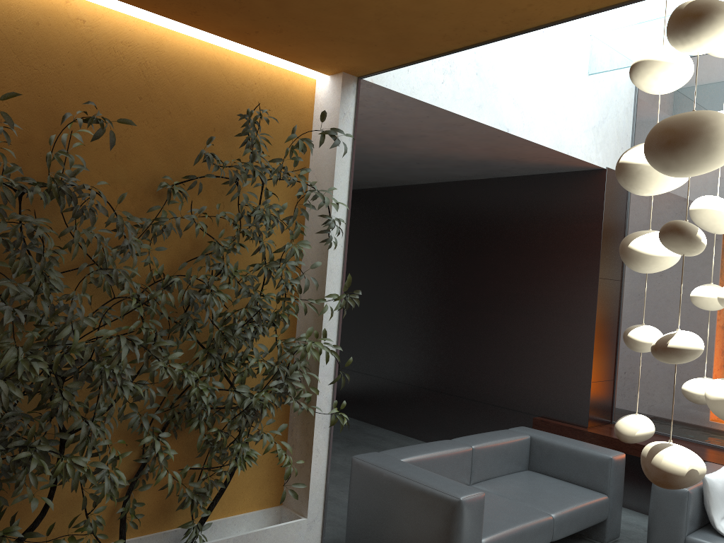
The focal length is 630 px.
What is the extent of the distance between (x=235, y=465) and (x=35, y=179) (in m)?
1.66

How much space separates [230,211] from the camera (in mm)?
3478

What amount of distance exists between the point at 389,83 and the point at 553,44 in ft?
6.44

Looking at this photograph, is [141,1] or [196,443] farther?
[196,443]

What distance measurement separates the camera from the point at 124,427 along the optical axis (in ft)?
10.3

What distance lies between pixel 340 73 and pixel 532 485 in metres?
3.20

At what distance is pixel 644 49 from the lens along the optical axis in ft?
16.9

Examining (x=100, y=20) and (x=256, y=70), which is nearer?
(x=100, y=20)

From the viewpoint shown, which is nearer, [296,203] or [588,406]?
[296,203]

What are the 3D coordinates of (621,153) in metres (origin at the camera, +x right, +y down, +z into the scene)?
(2.47, -1.12, 5.98)

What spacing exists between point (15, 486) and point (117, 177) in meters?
1.44

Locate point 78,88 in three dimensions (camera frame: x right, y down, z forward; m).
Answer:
(-1.32, -0.85, 2.92)

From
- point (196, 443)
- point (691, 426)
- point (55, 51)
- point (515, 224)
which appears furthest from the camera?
point (515, 224)

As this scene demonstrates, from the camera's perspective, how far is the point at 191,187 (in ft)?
10.4

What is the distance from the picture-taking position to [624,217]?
19.9ft

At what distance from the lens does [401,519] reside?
12.0 feet

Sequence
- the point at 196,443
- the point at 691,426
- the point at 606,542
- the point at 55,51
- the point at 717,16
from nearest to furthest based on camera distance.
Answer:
1. the point at 717,16
2. the point at 55,51
3. the point at 196,443
4. the point at 606,542
5. the point at 691,426

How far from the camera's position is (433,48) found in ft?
10.4

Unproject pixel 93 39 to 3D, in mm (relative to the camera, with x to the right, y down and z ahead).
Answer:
(-1265, -1095, 2955)

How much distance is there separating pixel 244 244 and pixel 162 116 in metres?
0.77

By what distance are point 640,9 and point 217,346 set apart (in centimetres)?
421

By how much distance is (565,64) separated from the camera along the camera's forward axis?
5.26 meters

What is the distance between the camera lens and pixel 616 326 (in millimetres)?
6053
